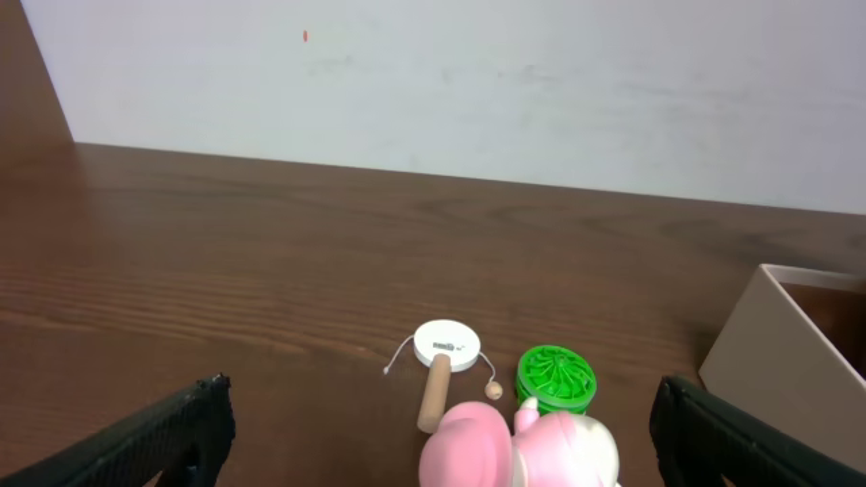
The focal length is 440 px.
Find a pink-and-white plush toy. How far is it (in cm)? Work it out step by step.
Position in the image: (560, 453)
Endpoints: (428, 442), (613, 442)
Size in the image = 613 − 428 = 185 px
Real size ≈ 9.9 cm
Distance from the camera = focal length × real size / size in the image = 440 × 9.9 / 185 = 23.5 cm
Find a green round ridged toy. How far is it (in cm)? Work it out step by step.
Position in the image: (555, 372)
Endpoints: (517, 379), (594, 379)
Size in the image = 594 − 517 = 77 px
Real size ≈ 5.2 cm
Distance from the camera = focal length × real size / size in the image = 440 × 5.2 / 77 = 29.7 cm
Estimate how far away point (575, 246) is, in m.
0.479
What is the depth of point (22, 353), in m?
0.305
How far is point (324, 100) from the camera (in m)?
0.572
